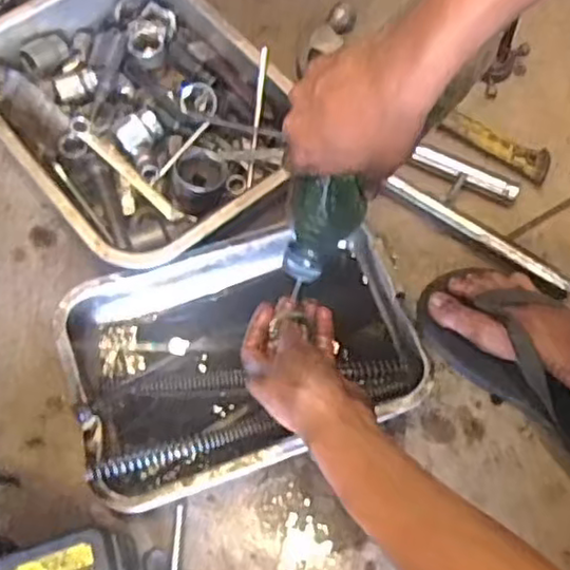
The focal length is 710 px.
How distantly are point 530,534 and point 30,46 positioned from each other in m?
0.716

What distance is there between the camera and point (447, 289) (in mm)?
673

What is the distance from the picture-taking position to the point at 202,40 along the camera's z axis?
0.824 meters

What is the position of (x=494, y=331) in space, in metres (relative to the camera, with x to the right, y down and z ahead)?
(0.191, 0.043, 0.622)

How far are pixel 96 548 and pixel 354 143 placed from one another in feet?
1.172

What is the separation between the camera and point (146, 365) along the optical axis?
0.658m

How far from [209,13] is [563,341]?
0.518 metres

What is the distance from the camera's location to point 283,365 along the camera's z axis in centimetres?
50.3

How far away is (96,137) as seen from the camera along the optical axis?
2.497 ft

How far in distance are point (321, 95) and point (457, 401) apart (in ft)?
1.134

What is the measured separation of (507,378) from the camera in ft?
2.094

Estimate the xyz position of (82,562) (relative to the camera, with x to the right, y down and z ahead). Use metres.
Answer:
(-0.147, 0.205, 0.541)

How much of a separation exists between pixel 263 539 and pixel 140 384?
6.87 inches

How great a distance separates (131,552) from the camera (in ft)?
1.967

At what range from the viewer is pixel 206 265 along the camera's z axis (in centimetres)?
67.9

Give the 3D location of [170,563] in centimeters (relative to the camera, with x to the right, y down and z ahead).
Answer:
(-9.3, 23.1, 59.9)

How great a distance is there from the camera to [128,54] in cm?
82.6
